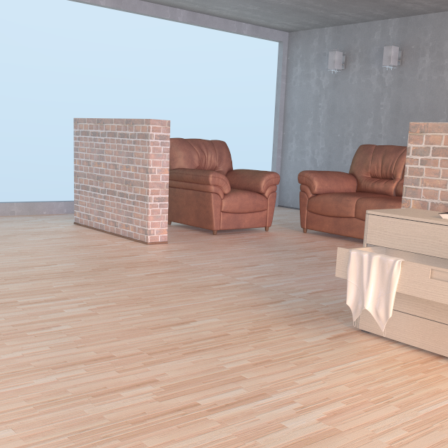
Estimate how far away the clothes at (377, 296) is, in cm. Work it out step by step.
Opposite edges: (398, 257), (383, 334)
Physical size ≈ 35.0 cm
Size in the image = sqrt((398 - 383)^2 + (334 - 257)^2) = 78 px
Focal length ≈ 630 px
Distance from the camera = focal length * physical size / size in the image = 630 * 35.0 / 78 = 282.7 cm
